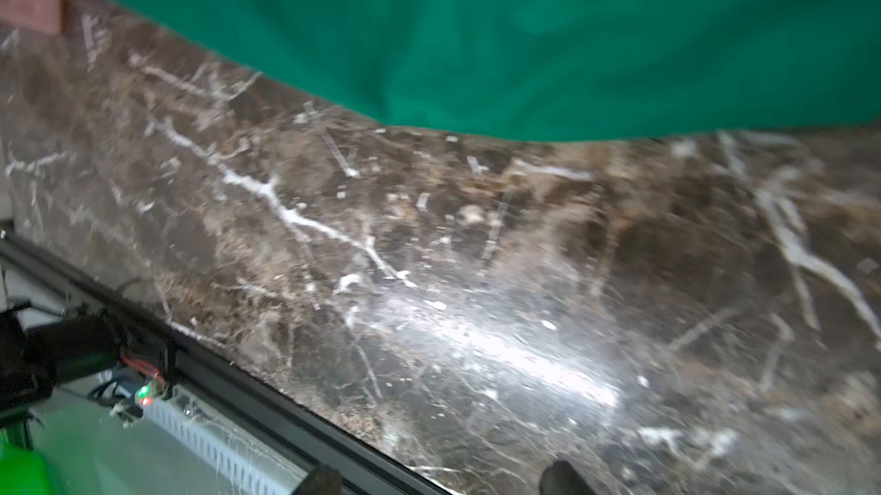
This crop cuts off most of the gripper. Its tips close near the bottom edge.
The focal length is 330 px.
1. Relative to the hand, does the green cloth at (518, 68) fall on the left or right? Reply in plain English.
Compared with the jaws, the green cloth at (518, 68) is off to the right.
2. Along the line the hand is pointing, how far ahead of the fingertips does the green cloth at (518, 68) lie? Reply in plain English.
Looking down the gripper's axis, the fingertips are behind the green cloth at (518, 68) by 14.5 centimeters.
